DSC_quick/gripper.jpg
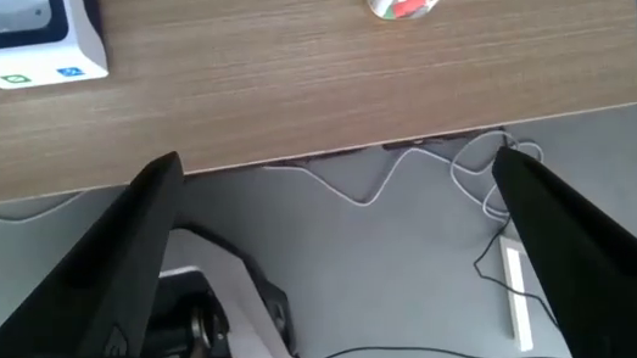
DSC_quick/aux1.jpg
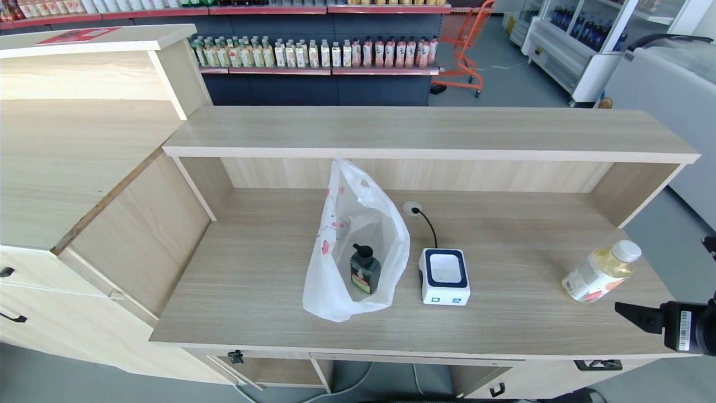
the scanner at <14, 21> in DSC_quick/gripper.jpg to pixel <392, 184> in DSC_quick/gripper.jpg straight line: 97.2 centimetres
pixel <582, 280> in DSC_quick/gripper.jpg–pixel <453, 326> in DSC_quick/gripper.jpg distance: 119.7 centimetres
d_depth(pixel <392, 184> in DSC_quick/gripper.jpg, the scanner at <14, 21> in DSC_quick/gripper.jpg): 85.4 centimetres
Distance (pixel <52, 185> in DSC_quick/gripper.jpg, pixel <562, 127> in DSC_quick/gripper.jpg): 128.7 centimetres
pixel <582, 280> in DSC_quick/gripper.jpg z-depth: 8.6 centimetres
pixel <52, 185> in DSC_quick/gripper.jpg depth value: 34.9 centimetres
